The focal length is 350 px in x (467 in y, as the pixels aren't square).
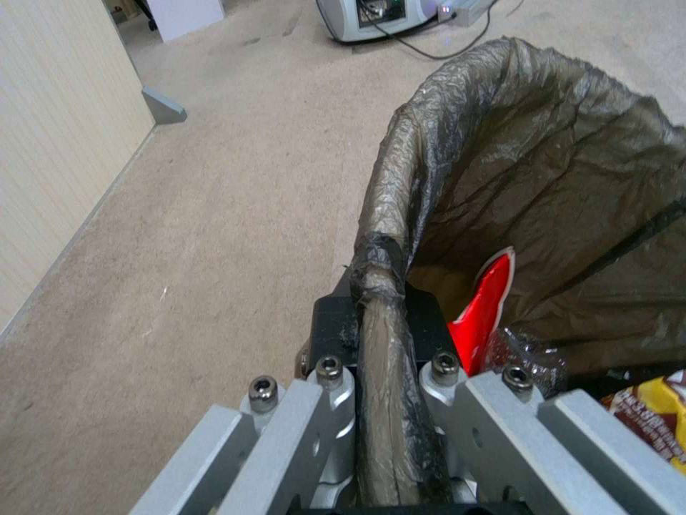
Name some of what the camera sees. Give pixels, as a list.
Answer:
- red packet (486, 308)

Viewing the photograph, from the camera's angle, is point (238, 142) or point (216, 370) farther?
point (238, 142)

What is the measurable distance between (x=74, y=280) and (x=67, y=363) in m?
0.227

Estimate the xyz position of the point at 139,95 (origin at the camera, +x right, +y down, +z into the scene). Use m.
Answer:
(-0.751, -0.456, 1.279)

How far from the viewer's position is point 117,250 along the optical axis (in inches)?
39.20

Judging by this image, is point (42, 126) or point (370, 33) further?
point (370, 33)

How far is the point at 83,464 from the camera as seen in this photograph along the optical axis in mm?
612

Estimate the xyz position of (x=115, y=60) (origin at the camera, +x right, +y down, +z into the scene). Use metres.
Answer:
(-0.772, -0.508, 1.172)

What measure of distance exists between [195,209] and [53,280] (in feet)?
1.363

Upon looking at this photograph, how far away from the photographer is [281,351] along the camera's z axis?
657mm

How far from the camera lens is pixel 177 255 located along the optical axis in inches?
35.65

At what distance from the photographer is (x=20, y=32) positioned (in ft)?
2.856

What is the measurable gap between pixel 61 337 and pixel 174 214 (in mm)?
357

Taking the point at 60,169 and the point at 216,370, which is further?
the point at 60,169

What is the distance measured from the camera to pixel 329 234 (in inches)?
31.56

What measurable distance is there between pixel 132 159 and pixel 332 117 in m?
0.751

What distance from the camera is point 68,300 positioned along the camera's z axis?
0.911 meters

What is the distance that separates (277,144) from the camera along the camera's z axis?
1091 mm
